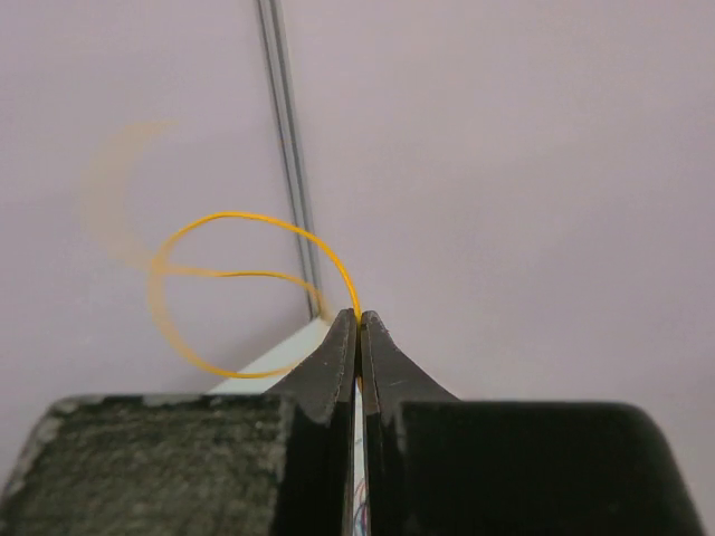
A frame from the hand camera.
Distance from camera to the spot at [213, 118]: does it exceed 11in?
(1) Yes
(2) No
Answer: 1
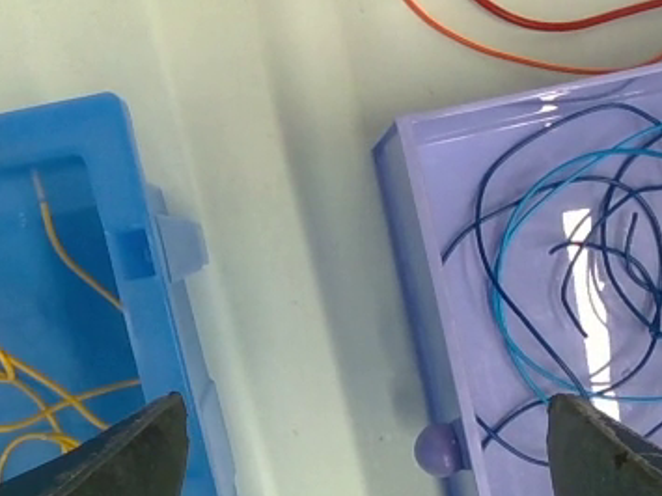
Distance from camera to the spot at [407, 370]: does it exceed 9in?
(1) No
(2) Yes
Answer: 2
